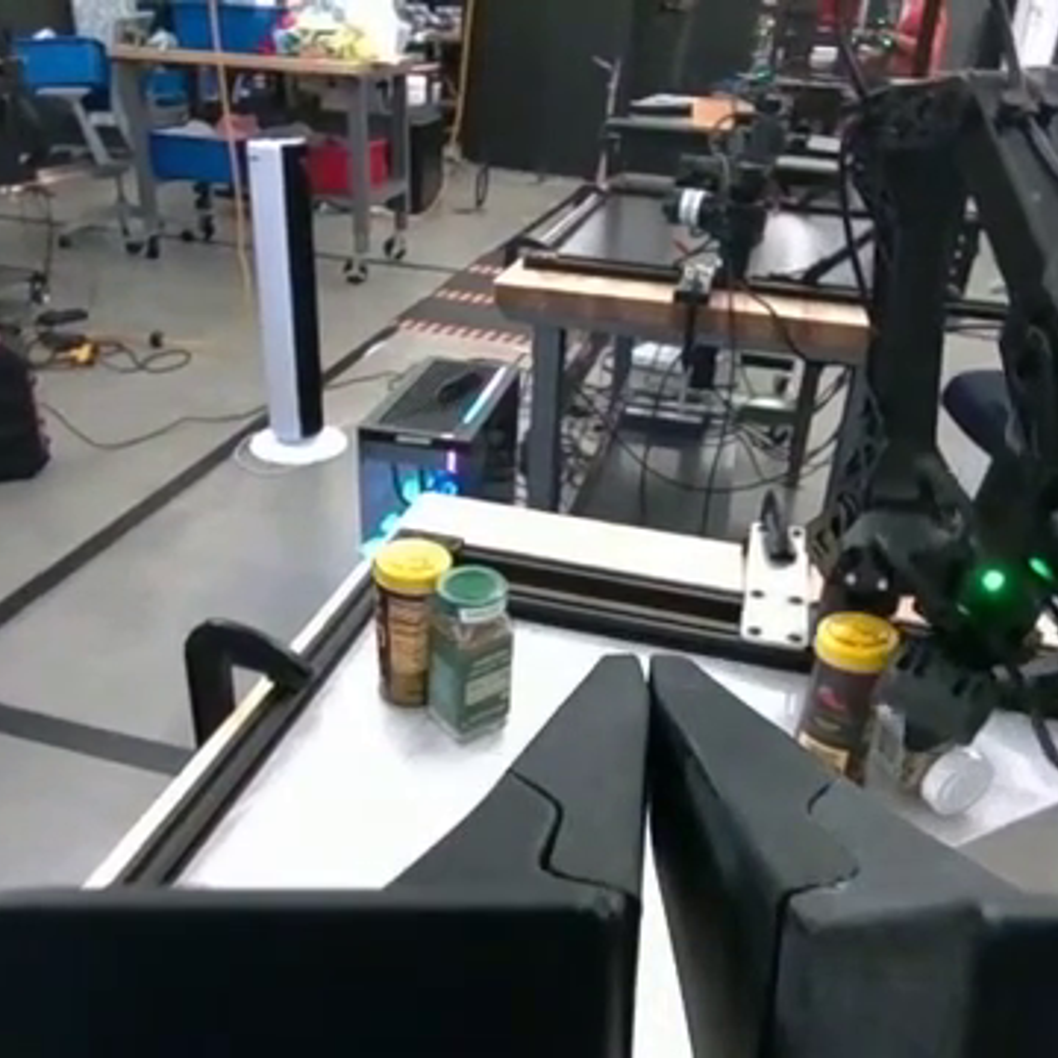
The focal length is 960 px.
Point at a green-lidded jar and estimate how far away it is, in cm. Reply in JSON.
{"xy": [471, 656], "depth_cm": 59.1}
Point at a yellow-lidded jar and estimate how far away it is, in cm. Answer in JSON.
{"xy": [412, 562], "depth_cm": 61.1}
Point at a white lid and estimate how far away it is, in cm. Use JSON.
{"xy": [953, 783], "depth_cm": 58.0}
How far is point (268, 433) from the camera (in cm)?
306.7
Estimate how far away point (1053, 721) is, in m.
0.679
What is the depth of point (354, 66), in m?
4.448
